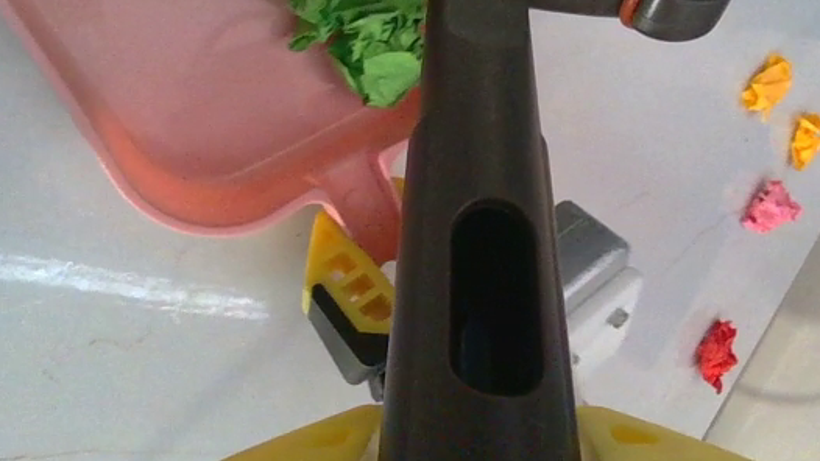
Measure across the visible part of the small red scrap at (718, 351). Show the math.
True size ≈ 6.5 cm
Edges: (703, 379), (733, 325)
Size in the image = √((733 − 703)² + (379 − 325)²) = 62 px
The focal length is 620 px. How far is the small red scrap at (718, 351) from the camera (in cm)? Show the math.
Depth = focal length × true size ÷ size in the image = 620 × 6.5 ÷ 62 = 65.0 cm
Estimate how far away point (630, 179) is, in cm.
41.3
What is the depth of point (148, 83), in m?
0.20
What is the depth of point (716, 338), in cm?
60.6
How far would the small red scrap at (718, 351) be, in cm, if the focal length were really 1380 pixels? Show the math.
Depth = focal length × true size ÷ size in the image = 1380 × 6.5 ÷ 62 = 144.7 cm
